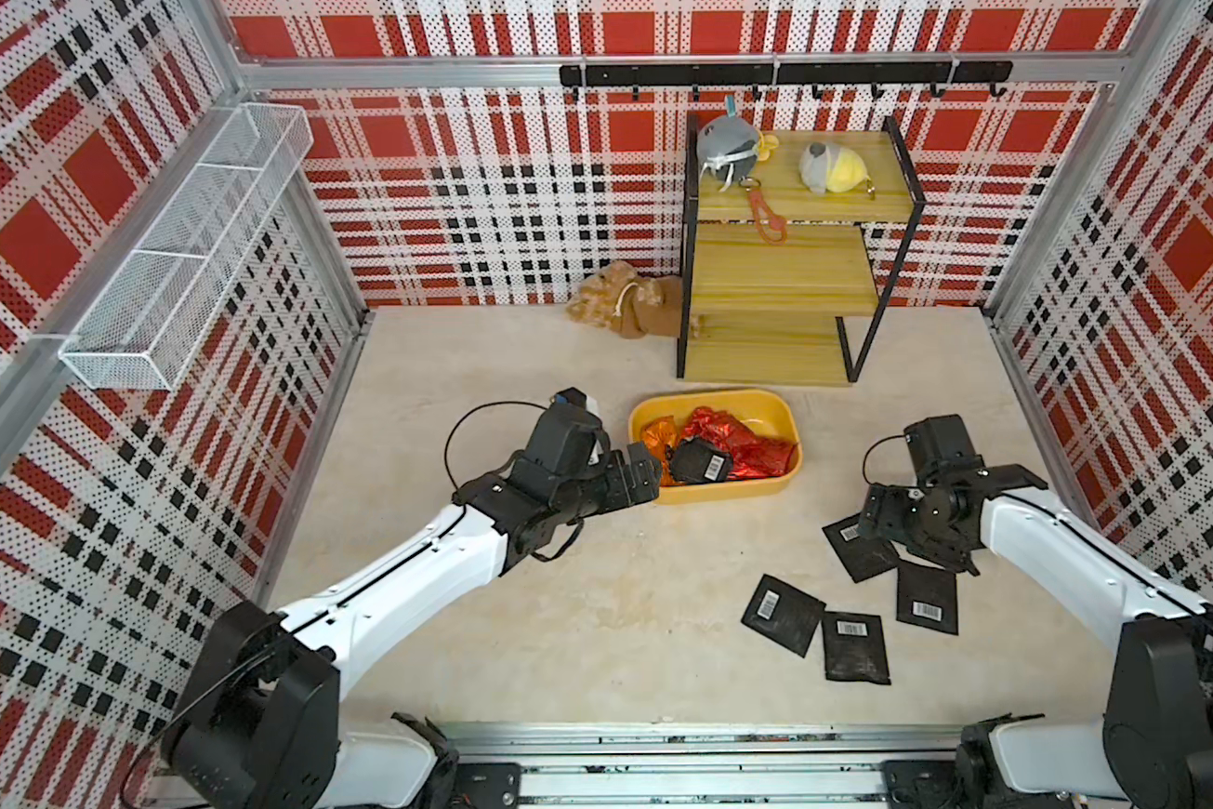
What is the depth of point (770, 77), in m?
0.91
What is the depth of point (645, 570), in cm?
91.9
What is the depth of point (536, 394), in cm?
112.9
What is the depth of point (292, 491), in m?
1.06
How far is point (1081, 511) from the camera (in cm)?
103.7
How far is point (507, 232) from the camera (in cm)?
117.4
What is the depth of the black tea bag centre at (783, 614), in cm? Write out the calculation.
Opposite edges: (750, 597), (816, 630)
Physical size ≈ 9.2 cm
Size in pixels = √((816 - 750)² + (630 - 597)²) = 74 px
Focal length ≈ 680 px
Depth = focal length · physical size / size in pixels = 680 · 9.2 / 74 = 84.5 cm
